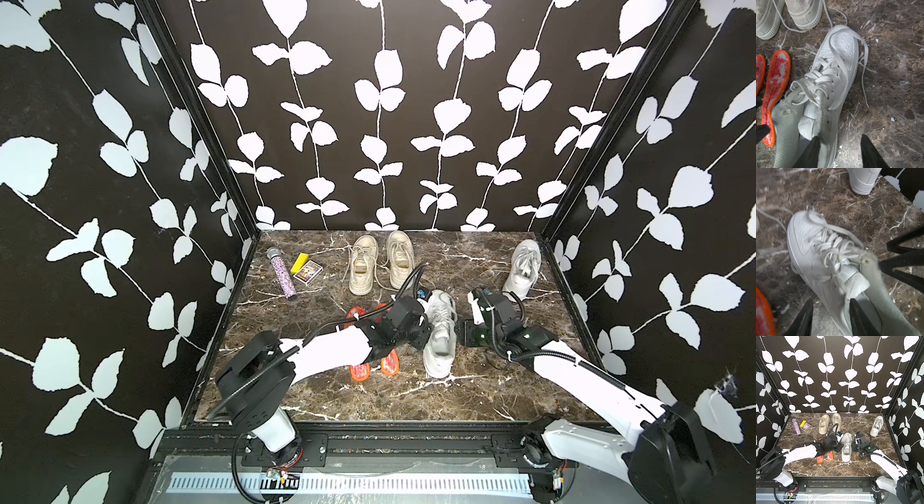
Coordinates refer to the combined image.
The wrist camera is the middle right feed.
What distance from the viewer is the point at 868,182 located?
308mm

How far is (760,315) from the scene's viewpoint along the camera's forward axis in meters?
0.148

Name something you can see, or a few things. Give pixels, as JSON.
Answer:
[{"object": "grey mesh insole", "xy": [876, 284]}]

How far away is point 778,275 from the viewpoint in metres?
0.185

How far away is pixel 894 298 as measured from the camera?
24.4 centimetres

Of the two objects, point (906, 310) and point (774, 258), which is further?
point (906, 310)

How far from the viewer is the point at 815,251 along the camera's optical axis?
168 millimetres

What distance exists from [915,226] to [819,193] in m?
0.352

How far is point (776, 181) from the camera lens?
0.876 ft

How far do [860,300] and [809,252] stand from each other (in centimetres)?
11.2

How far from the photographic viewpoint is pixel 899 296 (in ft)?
0.820

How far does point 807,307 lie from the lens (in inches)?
3.13

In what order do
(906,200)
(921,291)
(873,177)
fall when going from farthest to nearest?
(906,200)
(873,177)
(921,291)

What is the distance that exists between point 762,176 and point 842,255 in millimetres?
349

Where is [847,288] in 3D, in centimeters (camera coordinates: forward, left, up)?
(12.8, -0.9, -4.6)

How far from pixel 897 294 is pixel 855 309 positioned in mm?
216

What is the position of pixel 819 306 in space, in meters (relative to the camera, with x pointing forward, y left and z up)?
(0.189, 0.042, -0.103)

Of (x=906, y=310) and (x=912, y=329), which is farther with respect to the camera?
(x=906, y=310)
